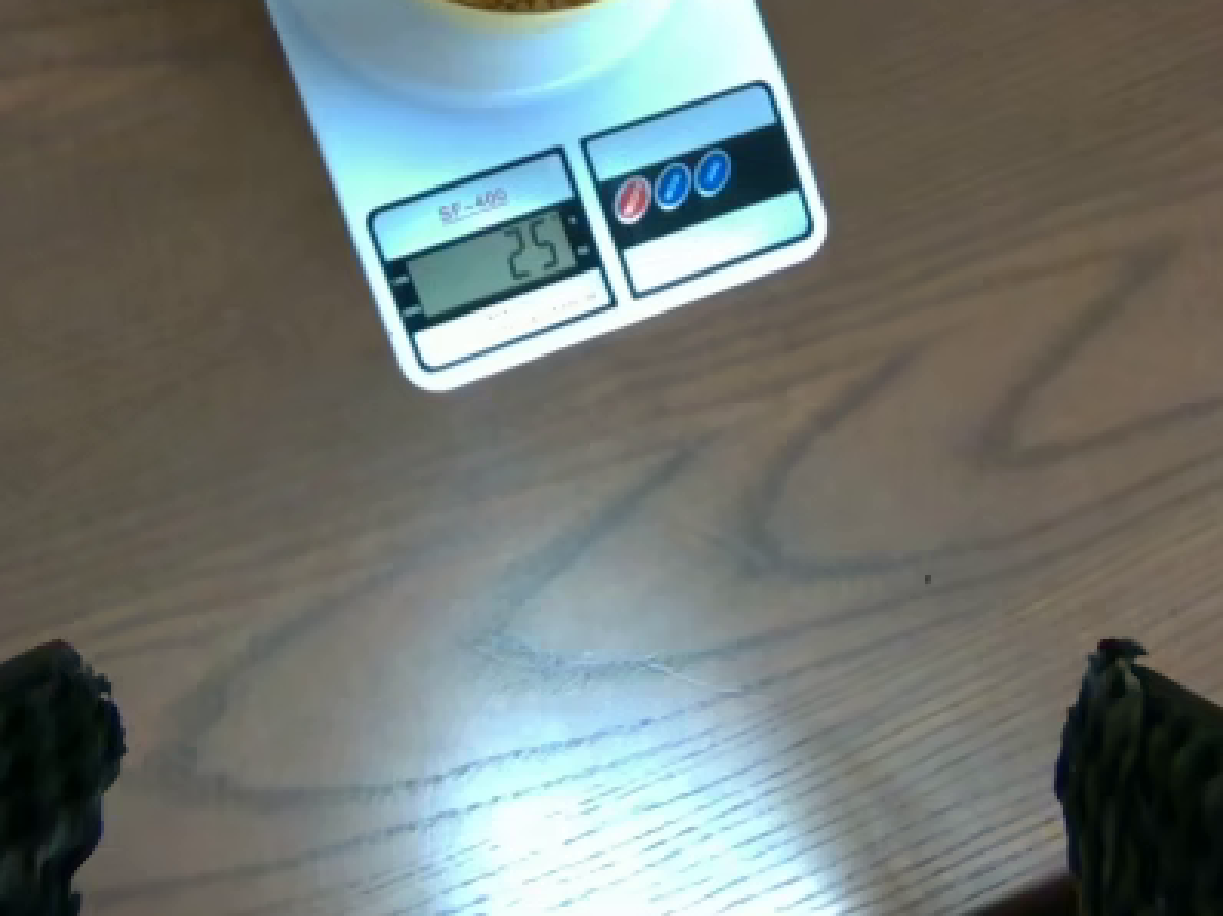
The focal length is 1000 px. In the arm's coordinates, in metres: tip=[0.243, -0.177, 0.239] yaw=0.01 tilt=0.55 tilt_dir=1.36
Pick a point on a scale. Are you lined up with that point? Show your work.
Scale: at (573, 179)
Spot straight below the gripper: (498, 520)
Error right in the image ≈ 0.021 m
Error up in the image ≈ 0.113 m
Image right, in the arm's axes = (cos(yaw), sin(yaw)) = (cos(0.01), sin(0.01)) = (1.000, 0.010)
Image up, in the arm's axes = (-sin(yaw), cos(yaw)) = (-0.010, 1.000)
Move = error right × image right + error up × image up = 0.021 × (1.000, 0.010) + 0.113 × (-0.010, 1.000) = (0.020, 0.113) m
Target = tip + move = (0.243, -0.177) + (0.020, 0.113) = (0.263, -0.064) m
Length of the move = √(0.020² + 0.113²) = 0.115 m
Lined up (within 0.02 m)? 0.115 ≥ 0.02, so no
